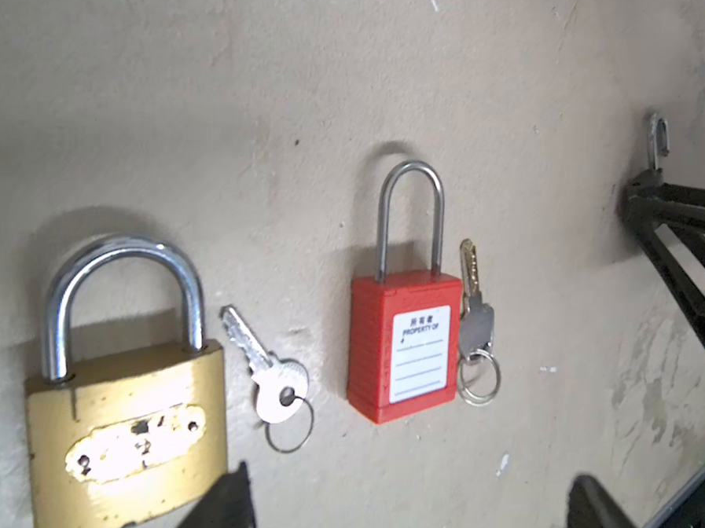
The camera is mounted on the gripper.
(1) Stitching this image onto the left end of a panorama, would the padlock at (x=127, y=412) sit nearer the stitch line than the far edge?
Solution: No
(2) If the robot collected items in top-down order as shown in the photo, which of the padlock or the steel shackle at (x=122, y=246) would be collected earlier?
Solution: The steel shackle
